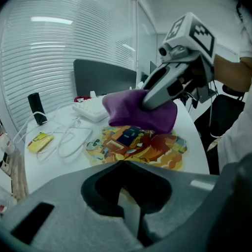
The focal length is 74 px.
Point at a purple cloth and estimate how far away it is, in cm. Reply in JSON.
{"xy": [135, 112], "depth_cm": 11.8}
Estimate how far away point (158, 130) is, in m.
0.133
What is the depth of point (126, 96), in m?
0.108
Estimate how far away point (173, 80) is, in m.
0.082
